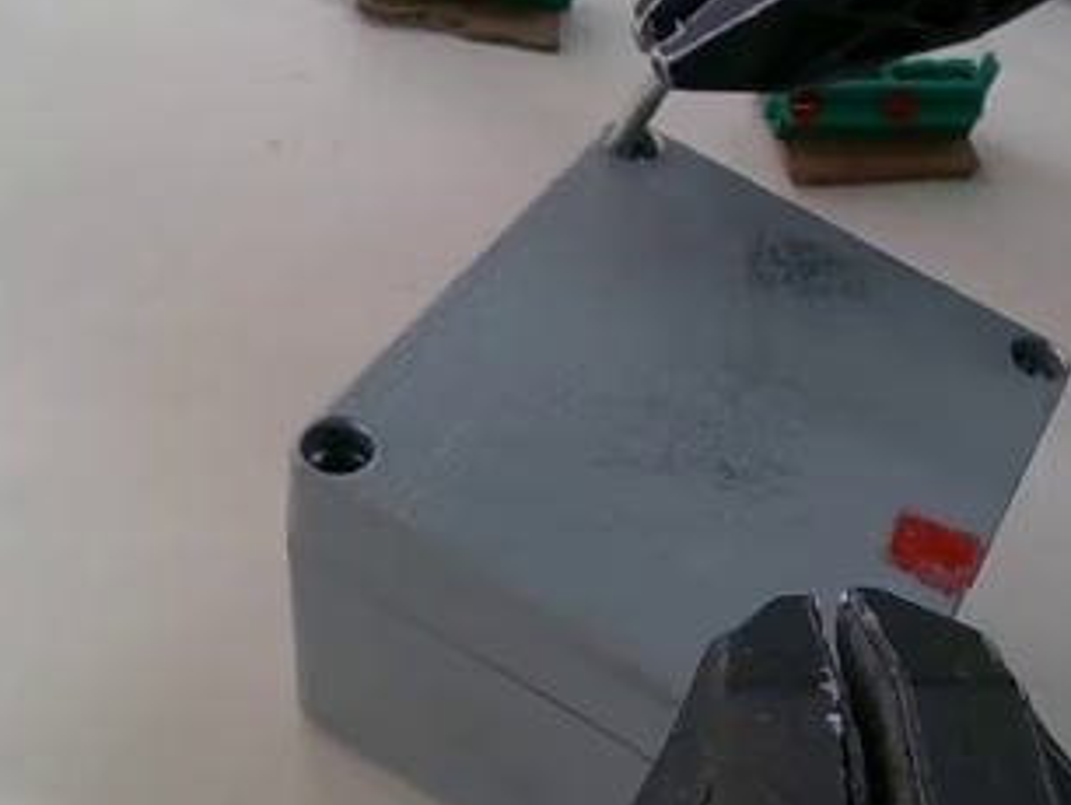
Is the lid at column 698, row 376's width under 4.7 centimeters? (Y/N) N.
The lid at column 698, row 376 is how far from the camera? 6.4 inches.
